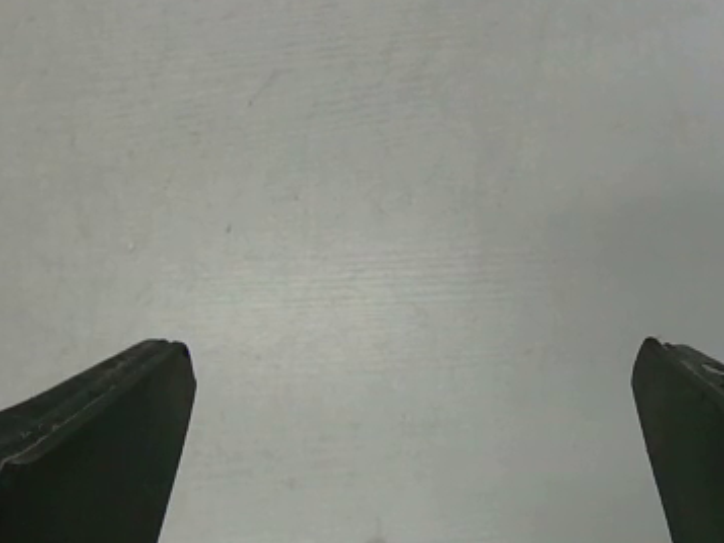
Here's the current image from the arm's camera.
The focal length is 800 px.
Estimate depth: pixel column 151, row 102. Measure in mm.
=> approximately 438 mm
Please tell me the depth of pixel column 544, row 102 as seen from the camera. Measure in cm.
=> approximately 39.3 cm
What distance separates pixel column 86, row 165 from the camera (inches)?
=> approximately 17.3 in
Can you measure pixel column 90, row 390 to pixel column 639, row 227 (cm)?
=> approximately 31.0 cm
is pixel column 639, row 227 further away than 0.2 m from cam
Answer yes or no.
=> yes
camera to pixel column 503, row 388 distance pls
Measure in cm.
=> approximately 37.4 cm
